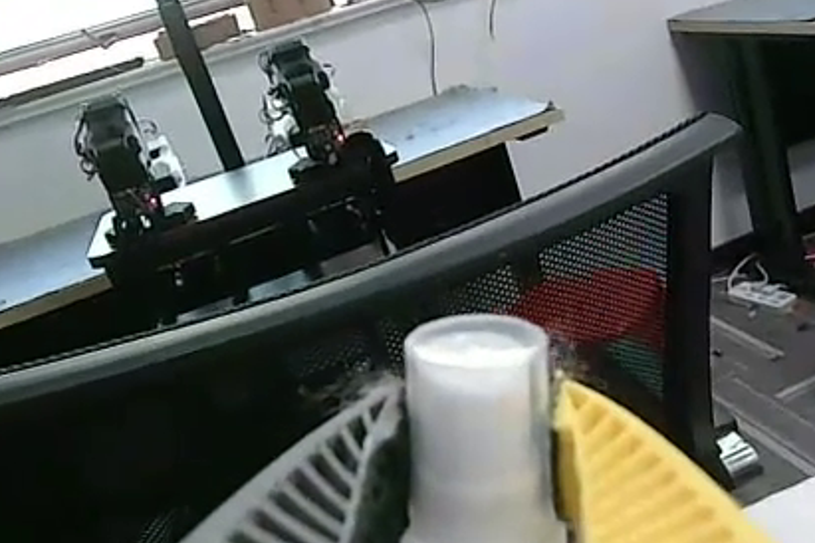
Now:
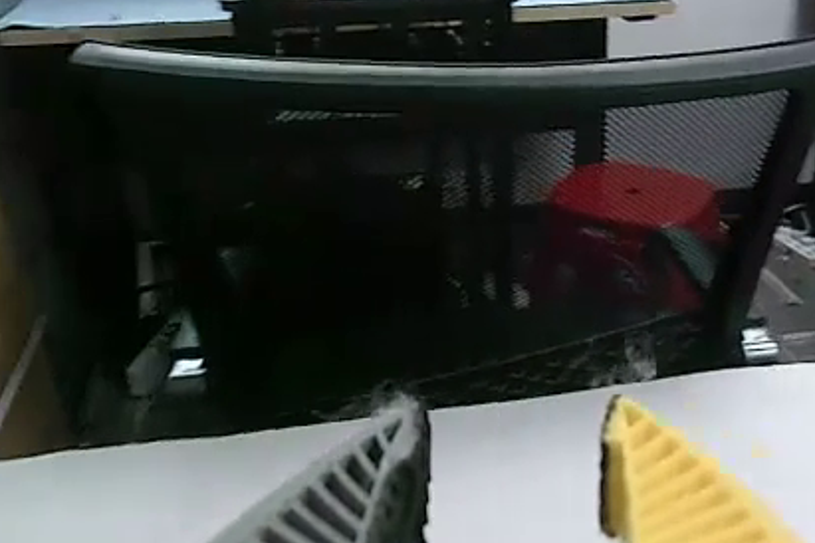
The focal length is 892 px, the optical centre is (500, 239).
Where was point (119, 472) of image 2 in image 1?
out of view
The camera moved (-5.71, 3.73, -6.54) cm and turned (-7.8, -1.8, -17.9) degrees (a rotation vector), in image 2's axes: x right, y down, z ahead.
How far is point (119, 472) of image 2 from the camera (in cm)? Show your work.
Same point in image 1: out of view, so can't triangulate
Estimated depth ≈ 46.6 cm
